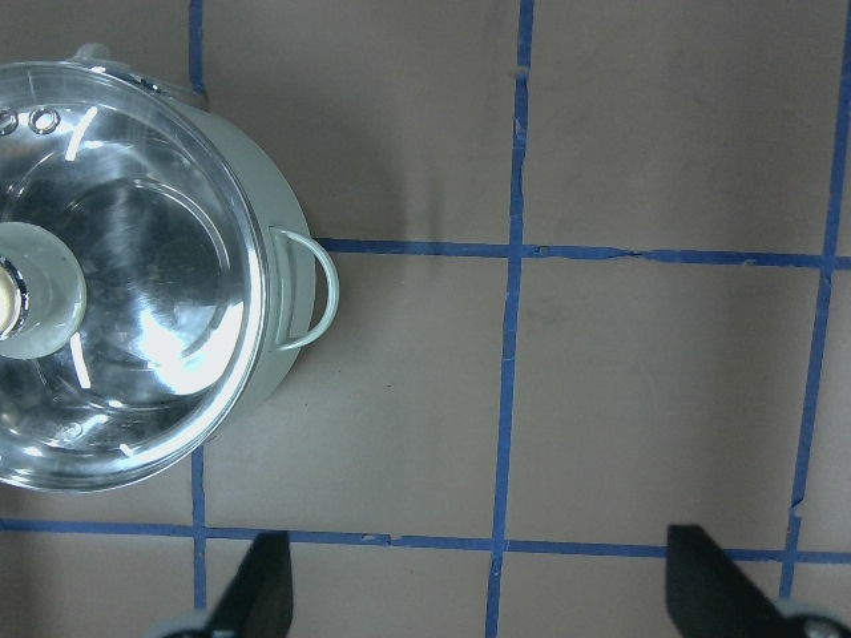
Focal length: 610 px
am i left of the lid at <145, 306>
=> no
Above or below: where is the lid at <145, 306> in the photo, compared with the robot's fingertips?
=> above
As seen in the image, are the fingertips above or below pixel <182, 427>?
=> below
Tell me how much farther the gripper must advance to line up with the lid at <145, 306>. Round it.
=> approx. 0.28 m
